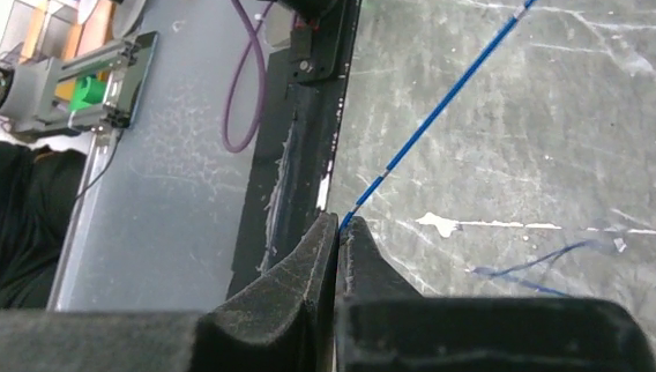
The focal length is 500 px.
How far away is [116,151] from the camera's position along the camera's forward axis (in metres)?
0.812

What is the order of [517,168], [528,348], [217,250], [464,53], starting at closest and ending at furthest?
[528,348]
[517,168]
[464,53]
[217,250]

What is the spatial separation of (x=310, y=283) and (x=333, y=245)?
0.078ft

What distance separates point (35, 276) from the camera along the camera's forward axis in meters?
1.012

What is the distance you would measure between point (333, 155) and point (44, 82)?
0.796m

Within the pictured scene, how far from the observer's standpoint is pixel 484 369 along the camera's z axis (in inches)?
1.21

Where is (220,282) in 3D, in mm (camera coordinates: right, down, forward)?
(-116, 104, 556)

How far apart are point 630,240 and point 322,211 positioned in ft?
0.876

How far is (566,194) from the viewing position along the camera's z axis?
0.333 meters

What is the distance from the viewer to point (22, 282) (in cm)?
101.0

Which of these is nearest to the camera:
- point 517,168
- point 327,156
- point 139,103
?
point 517,168

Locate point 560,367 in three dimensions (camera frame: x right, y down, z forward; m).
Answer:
(0.014, 0.011, 0.030)

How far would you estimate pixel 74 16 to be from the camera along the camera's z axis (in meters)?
2.406

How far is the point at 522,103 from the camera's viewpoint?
1.214ft

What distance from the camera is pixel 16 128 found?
1043mm

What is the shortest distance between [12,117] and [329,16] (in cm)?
79.4

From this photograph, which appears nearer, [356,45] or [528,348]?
[528,348]

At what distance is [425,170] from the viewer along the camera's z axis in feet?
1.364

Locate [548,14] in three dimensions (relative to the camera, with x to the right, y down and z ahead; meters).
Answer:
(0.171, -0.133, 0.372)

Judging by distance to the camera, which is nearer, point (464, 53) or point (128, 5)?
point (464, 53)

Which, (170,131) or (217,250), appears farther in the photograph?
(170,131)

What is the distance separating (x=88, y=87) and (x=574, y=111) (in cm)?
86.1

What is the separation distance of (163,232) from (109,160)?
235 millimetres
